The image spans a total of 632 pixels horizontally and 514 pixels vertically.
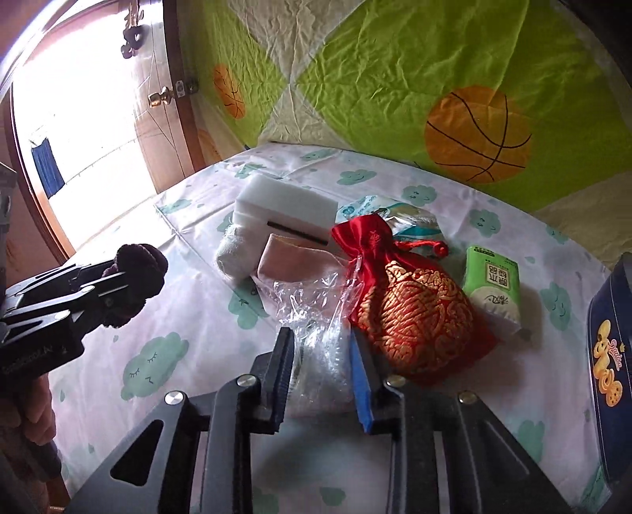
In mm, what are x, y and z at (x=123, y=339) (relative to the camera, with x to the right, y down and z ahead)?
(-171, 59, 156)

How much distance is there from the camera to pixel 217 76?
1.441ft

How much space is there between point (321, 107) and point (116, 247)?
39.4 cm

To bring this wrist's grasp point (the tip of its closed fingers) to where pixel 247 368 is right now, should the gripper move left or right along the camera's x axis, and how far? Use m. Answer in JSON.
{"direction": "left", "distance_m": 0.046}

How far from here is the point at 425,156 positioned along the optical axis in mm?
302

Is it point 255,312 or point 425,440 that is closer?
point 425,440

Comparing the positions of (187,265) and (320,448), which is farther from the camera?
(187,265)

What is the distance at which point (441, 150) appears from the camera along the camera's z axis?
0.900 ft

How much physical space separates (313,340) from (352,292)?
3.5 centimetres

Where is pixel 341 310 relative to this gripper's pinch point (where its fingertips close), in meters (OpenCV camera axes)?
(0.011, -0.016, 0.000)

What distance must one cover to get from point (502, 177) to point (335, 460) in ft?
1.179

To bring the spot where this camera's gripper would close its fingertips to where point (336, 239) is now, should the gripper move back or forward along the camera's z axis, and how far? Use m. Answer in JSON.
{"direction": "forward", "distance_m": 0.038}

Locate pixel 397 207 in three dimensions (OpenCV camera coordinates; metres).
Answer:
(0.069, -0.057, 0.198)

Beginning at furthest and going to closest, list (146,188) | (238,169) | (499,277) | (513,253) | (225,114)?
(146,188) > (225,114) > (238,169) > (513,253) > (499,277)

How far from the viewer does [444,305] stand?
11.8 cm

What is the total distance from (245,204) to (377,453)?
0.651ft

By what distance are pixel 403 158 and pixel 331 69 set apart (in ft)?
0.603

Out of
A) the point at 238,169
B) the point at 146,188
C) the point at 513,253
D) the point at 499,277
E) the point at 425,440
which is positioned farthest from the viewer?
the point at 146,188

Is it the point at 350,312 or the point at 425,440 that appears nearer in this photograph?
the point at 425,440

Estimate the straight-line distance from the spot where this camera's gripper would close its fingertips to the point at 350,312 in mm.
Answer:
22

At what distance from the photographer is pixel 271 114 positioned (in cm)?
43.0

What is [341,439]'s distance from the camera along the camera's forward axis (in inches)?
4.23

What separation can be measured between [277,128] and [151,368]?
1.641ft

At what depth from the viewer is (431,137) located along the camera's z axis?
26.8 cm

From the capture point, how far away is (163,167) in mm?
820

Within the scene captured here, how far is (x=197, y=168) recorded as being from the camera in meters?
0.657

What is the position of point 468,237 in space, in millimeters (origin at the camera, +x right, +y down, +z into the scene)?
(157, -36, 218)
